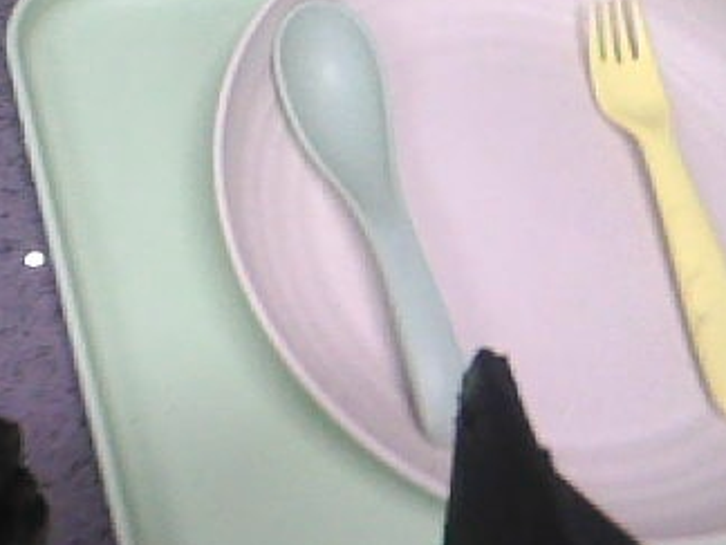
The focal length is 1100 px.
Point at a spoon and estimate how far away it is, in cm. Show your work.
Pixel: (326, 61)
Edges: (307, 4), (432, 439)
Size in pixels = √((432 − 307)² + (439 − 4)²) = 453 px
Real size ≈ 14.4 cm
Distance from the camera = focal length × real size ÷ size in pixels = 1100 × 14.4 ÷ 453 = 35.0 cm
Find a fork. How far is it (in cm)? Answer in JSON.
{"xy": [630, 93], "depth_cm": 39.2}
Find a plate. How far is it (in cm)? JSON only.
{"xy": [525, 194], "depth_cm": 36.9}
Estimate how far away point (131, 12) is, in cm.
37.1
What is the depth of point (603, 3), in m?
0.401
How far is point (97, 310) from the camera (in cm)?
32.1
